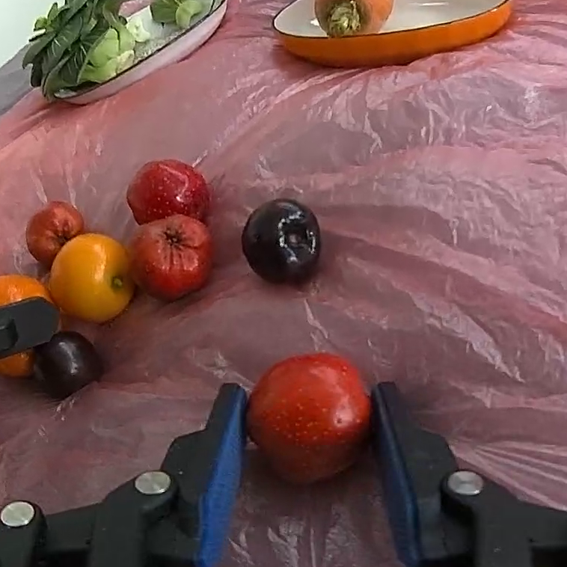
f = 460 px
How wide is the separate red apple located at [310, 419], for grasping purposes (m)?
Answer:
roughly 0.030 metres
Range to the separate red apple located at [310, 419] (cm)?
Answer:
roughly 10.0 centimetres
